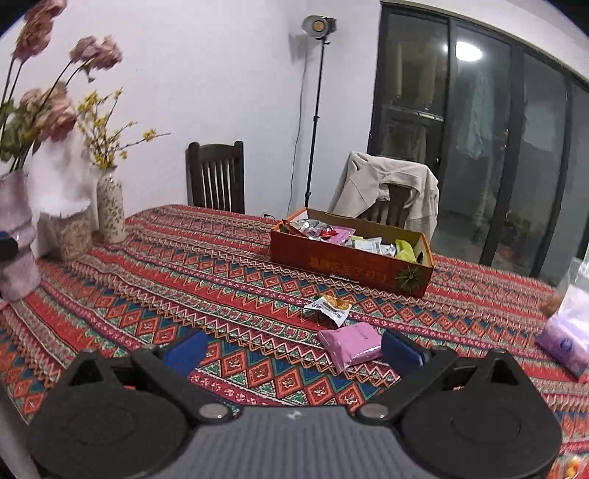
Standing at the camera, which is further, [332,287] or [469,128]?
[469,128]

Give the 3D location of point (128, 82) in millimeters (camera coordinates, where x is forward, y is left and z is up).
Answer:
(561, 501, 547)

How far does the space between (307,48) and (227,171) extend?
3.981 ft

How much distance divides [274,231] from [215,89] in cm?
84.8

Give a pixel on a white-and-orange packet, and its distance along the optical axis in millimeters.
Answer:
[331,308], 409 millimeters

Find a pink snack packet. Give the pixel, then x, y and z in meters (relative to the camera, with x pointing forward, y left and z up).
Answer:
(350, 345), at (0.330, -0.068, -0.100)

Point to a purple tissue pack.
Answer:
(567, 346)

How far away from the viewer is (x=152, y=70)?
626mm

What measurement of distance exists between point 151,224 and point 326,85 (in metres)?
1.596

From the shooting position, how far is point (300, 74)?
159.8cm

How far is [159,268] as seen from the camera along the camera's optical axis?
491mm

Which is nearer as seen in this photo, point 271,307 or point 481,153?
point 271,307

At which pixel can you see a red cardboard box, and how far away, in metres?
[346,267], 0.521 metres

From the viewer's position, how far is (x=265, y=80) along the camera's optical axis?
1.292 metres

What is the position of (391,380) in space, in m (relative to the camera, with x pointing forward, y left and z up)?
(0.302, -0.116, -0.141)

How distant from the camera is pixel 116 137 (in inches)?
20.30

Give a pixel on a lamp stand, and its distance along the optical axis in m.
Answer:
(314, 130), 1.745 m

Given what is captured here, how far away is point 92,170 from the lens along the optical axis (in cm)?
55.5

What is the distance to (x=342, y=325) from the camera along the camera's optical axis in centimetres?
39.7

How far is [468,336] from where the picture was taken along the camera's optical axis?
0.383 metres

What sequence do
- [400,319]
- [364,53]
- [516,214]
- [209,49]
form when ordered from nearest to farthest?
[400,319]
[209,49]
[364,53]
[516,214]

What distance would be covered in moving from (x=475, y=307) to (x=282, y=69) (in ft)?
5.562
